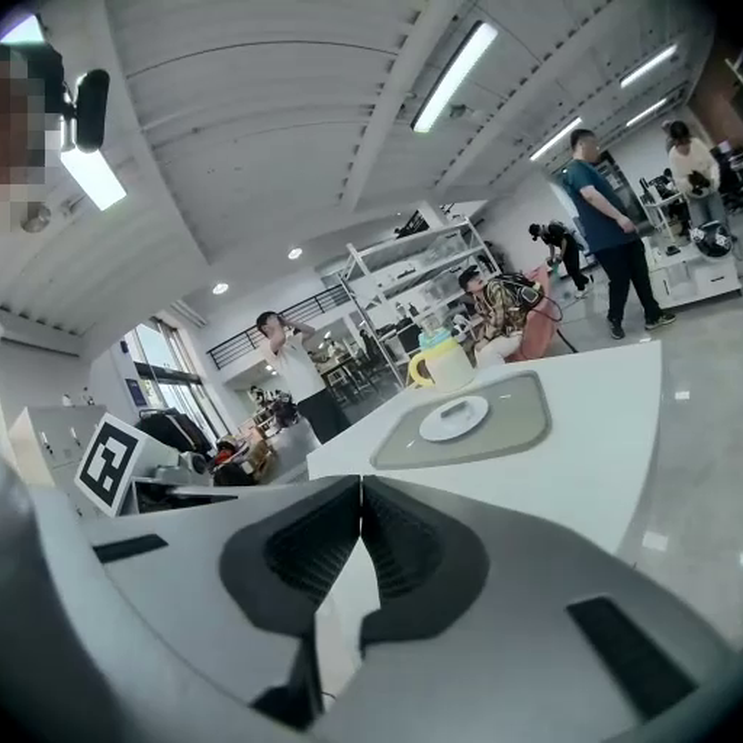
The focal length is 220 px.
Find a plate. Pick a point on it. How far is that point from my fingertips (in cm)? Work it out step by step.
Where the fingertips would meet: pixel (350, 469), depth: about 10.7 cm
Plate: pixel (456, 421), depth: about 40.3 cm
Forward = object depth - fingertip depth = 40.3 - 10.7 = 29.6 cm
Right of the fingertips: about 18.7 cm
Down from the fingertips: about 5.4 cm
Total distance = sqrt(forward^2 + right^2 + down^2) = sqrt(29.6^2 + 18.7^2 + 5.4^2) = 35.4 cm
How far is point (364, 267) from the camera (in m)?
2.057
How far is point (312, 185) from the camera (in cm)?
203.9
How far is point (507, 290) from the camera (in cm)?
156.1
